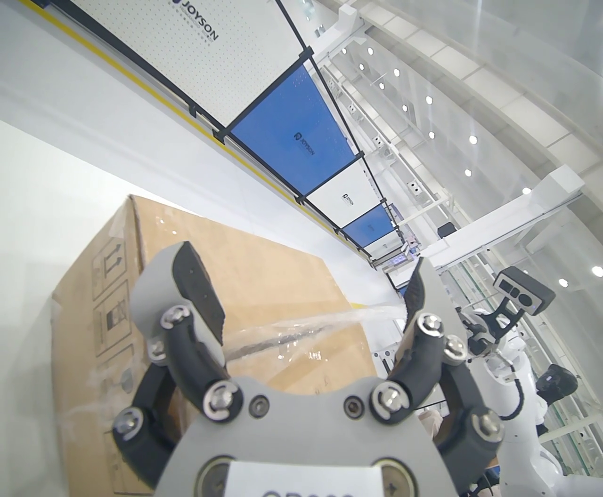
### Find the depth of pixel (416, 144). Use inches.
252.0 in

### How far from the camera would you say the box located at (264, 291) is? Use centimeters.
21.0 cm

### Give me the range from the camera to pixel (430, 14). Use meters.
4.367 m

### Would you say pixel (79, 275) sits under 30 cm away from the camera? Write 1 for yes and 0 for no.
1

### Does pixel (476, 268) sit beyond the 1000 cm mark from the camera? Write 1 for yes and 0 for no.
0

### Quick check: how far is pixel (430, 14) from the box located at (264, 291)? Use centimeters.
708.5 cm

